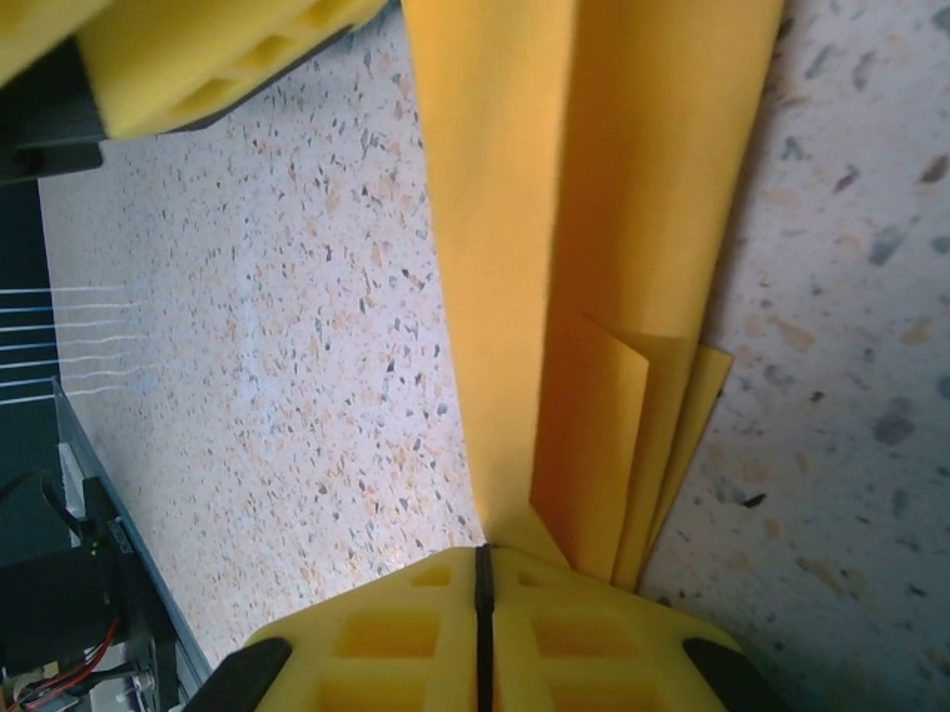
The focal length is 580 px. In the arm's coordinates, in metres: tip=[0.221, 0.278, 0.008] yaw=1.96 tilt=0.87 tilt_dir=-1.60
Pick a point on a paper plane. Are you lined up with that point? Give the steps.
Paper plane: pixel (593, 223)
Spot straight below the gripper: (510, 565)
Gap right in the picture ≈ 0.021 m
Gap up in the picture ≈ 0.054 m
Picture right, in the arm's axes = (cos(yaw), sin(yaw)) = (cos(1.96), sin(1.96)) = (-0.379, 0.925)
Picture up, in the arm's axes = (-sin(yaw), cos(yaw)) = (-0.925, -0.379)
Move = gap right · picture right + gap up · picture up = 0.021 · (-0.379, 0.925) + 0.054 · (-0.925, -0.379) = (-0.058, -0.001) m
New position = tip + move = (0.221, 0.278) + (-0.058, -0.001) = (0.163, 0.277) m
Length of the move = √((-0.058)² + (-0.001)²) = 0.058 m
Lined up (within 0.02 m)? 0.058 ≥ 0.02, so no
